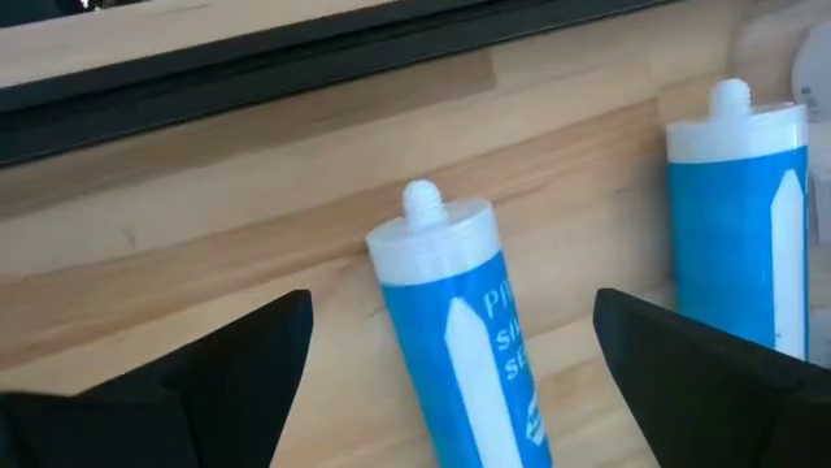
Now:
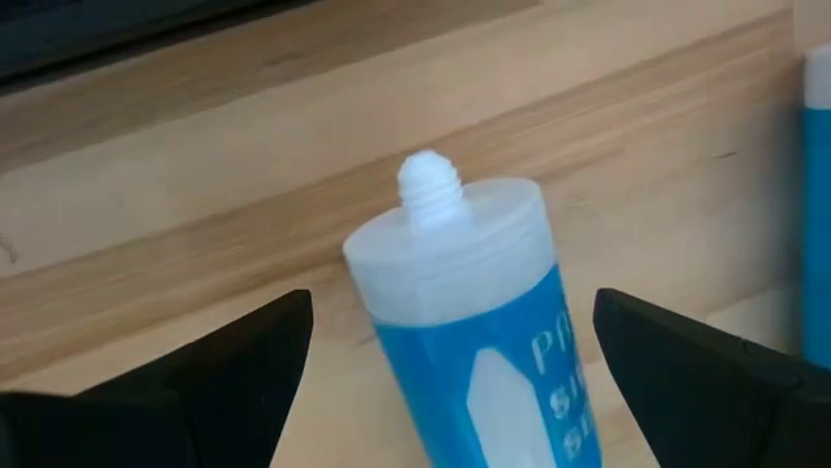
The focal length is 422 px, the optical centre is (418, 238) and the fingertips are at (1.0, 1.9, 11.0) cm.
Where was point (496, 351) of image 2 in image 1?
[462, 301]
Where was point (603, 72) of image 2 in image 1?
[535, 133]
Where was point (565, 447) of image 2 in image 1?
[506, 370]
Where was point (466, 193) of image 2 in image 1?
[445, 206]
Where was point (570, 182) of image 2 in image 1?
[512, 206]
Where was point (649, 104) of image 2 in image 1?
[566, 155]
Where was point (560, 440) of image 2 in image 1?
[502, 364]
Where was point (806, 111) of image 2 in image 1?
[670, 164]
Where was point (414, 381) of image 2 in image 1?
[409, 324]
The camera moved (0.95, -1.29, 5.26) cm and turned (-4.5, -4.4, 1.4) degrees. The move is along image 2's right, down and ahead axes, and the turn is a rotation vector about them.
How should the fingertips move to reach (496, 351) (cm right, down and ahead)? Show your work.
In image 1: (462, 301)
Lens distortion: small
With the camera's turn undone = (462, 301) rotated by (4.5, 4.4, -1.4) degrees = (496, 266)
Parallax in y = 266 - 351 = -85 px
Pixels from centre = 266 - 238 = 28 px
Depth = (focal length * move down - pixels from centre * move ahead) / parallax = (422 * (-1.29) - 28 * 5.26) / (-85) = (-544.38 - 147.28) / (-85) = -691.66 / (-85) = 8.1 cm
Right of the camera = (x - centre x) * depth / focal length = (496 - 418) * 8.1 / 422 = 1.5 cm
Down from the camera = (y - centre y) * depth / focal length = (351 - 238) * 8.1 / 422 = 2.2 cm
From the fingertips = (right, down, depth) - fingertips = (1.5, 2.2, 8.1) - (1.0, 1.9, 11.0) = (0.5, 0.3, -2.9) cm
Would closing now pinch that exact spot? maybe
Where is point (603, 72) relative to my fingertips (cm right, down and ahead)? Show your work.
In image 1: (535, 133)
Lens distortion: small
With the camera's turn undone = (535, 133) rotated by (4.5, 4.4, -1.4) degrees = (571, 90)
Parallax in x = 571 - 603 = -32 px
Pixels from centre = 571 - 418 = 153 px
Depth = (focal length * move right - pixels from centre * move ahead) / parallax = (422 * 0.95 - 153 * 5.26) / (-32) = (400.9 - 804.78) / (-32) = -403.88 / (-32) = 12.6 cm
Right of the camera = (x - centre x) * depth / focal length = (603 - 418) * 12.6 / 422 = 5.5 cm
Down from the camera = (y - centre y) * depth / focal length = (72 - 238) * 12.6 / 422 = -5.0 cm
From the fingertips = (right, down, depth) - fingertips = (5.5, -5.0, 12.6) - (1.0, 1.9, 11.0) = (4.5, -6.9, 1.6) cm
Would closing now pinch that exact spot? no
